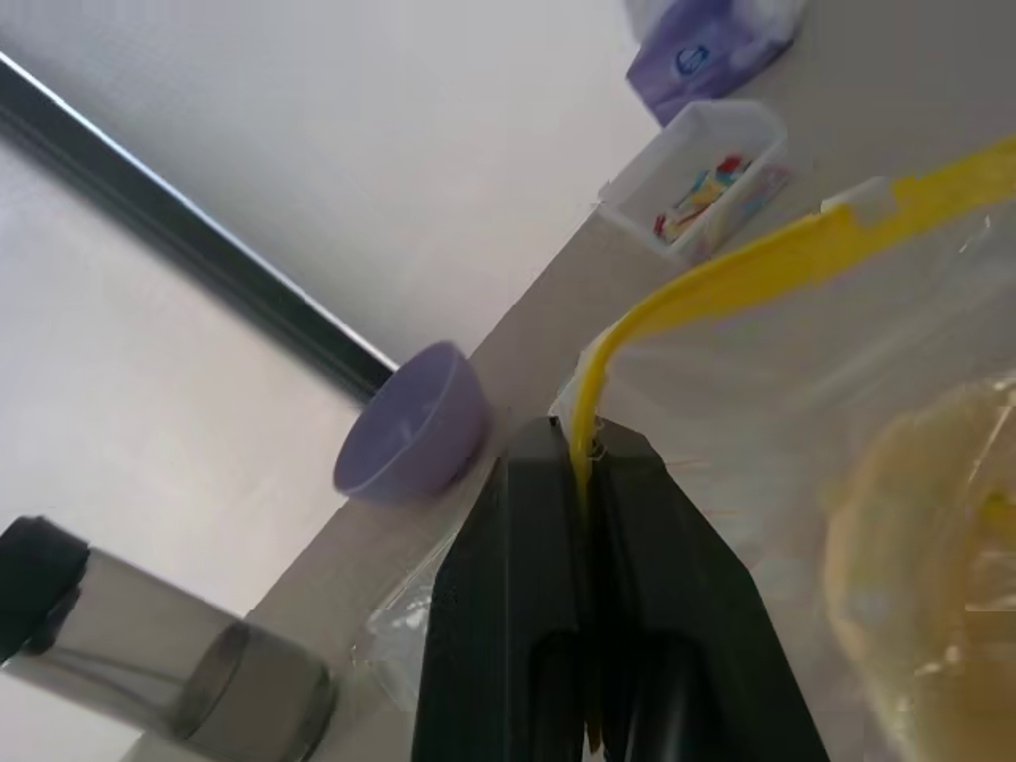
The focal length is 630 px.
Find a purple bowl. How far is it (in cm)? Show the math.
Pixel: (416, 443)
Edge pixels: (365, 501), (473, 368)
Span in the image = sqrt((473 - 365)^2 + (501 - 368)^2) = 171 px
True span: about 12.7 cm
Depth = focal length * true span / span in the image = 630 * 12.7 / 171 = 46.8 cm
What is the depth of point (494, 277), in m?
0.832
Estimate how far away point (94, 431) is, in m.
0.741
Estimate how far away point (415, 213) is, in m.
0.792
